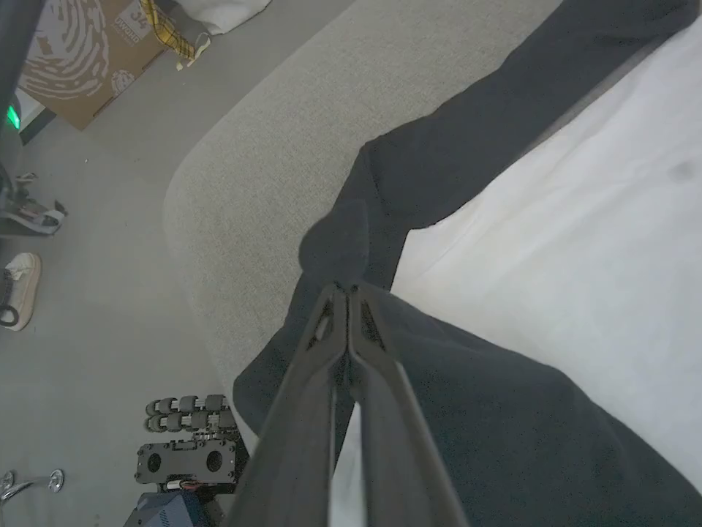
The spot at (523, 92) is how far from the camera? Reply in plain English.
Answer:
From the lens, the spot at (523, 92) is about 228mm away.
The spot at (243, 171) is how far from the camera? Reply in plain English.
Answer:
From the lens, the spot at (243, 171) is about 301mm away.
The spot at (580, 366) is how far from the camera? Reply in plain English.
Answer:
From the lens, the spot at (580, 366) is about 161mm away.
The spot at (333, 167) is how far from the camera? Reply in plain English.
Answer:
From the lens, the spot at (333, 167) is about 262mm away.
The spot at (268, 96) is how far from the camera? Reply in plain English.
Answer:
From the lens, the spot at (268, 96) is about 329mm away.
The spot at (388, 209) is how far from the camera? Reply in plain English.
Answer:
From the lens, the spot at (388, 209) is about 230mm away.
